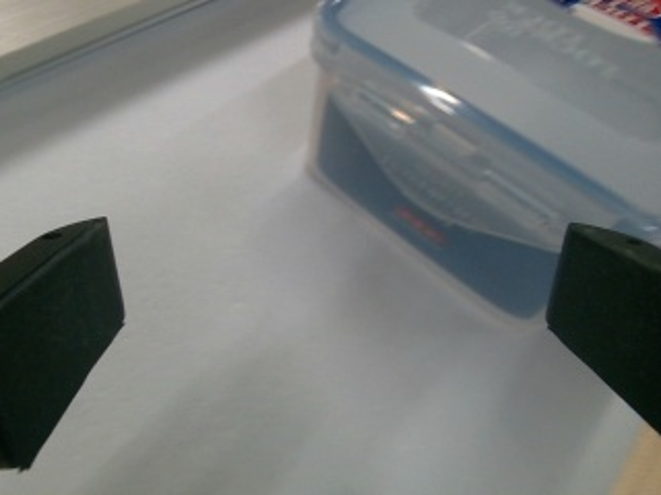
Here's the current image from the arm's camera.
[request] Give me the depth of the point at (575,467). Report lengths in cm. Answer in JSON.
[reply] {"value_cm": 14.3}
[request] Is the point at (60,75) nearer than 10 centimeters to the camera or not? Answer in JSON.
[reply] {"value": false}
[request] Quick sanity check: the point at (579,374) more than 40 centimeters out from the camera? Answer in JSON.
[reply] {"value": false}
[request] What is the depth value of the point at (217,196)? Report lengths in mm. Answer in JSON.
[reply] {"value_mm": 175}
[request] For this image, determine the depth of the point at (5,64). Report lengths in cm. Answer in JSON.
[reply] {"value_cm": 18.0}
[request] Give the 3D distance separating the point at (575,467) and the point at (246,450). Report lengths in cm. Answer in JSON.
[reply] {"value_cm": 10.1}
